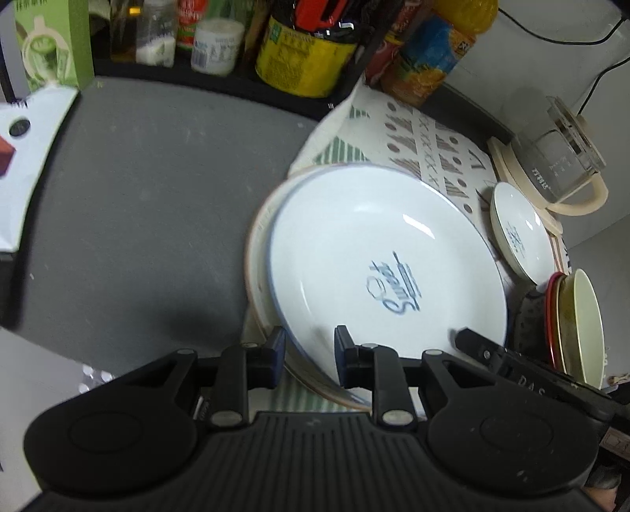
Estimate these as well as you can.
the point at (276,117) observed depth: 29.4 cm
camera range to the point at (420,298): 21.1 cm
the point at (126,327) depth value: 17.3 cm
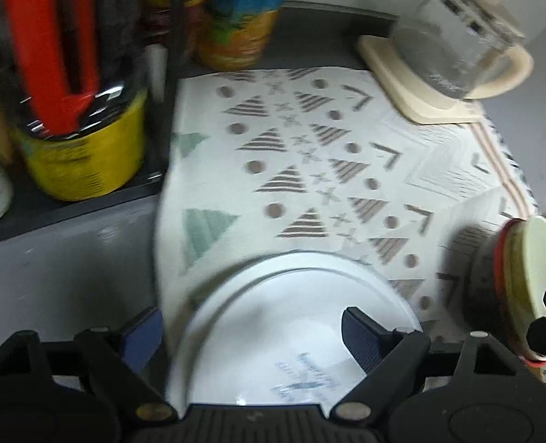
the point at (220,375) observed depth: 20.8 cm
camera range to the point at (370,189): 35.0 cm
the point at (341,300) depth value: 25.9 cm
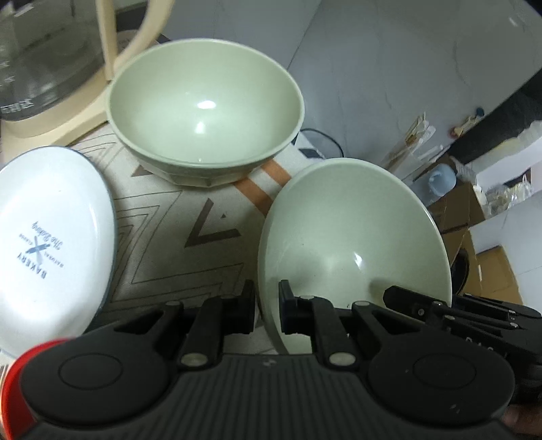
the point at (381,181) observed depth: 17.1 cm
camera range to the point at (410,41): 46.2 cm
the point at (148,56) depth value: 16.1 cm
